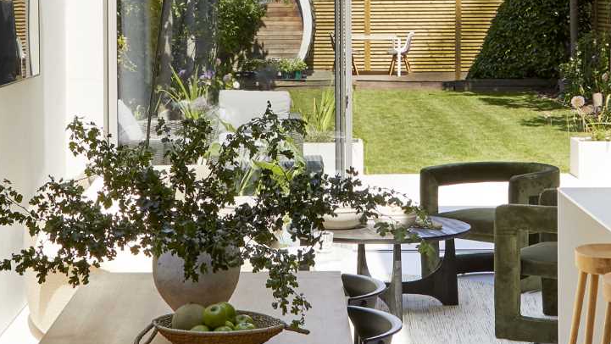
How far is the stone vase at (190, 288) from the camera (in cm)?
381.2
